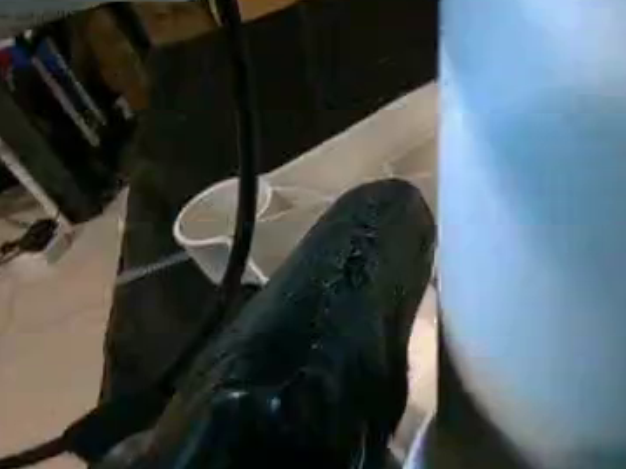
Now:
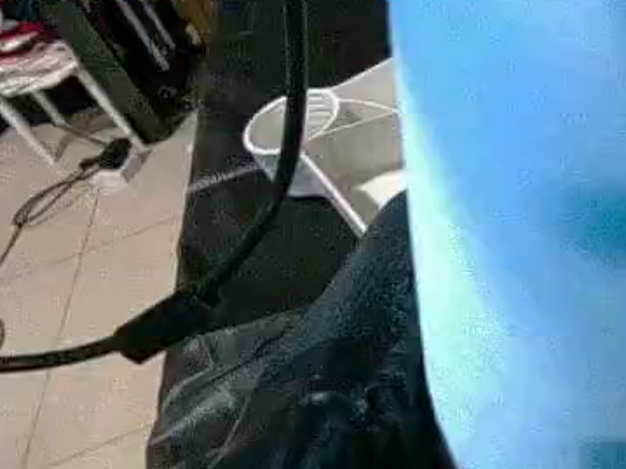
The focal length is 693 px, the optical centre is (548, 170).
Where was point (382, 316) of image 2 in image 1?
on the gripper
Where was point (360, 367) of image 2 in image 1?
on the gripper
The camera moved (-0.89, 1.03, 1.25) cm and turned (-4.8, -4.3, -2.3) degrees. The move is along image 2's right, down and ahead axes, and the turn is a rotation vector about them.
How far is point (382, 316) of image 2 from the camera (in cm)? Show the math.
Same point in image 1: it moves with the camera, so can't triangulate
Estimated depth ≈ 7.2 cm
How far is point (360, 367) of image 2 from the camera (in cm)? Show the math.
Same point in image 1: it moves with the camera, so can't triangulate
Estimated depth ≈ 6.6 cm
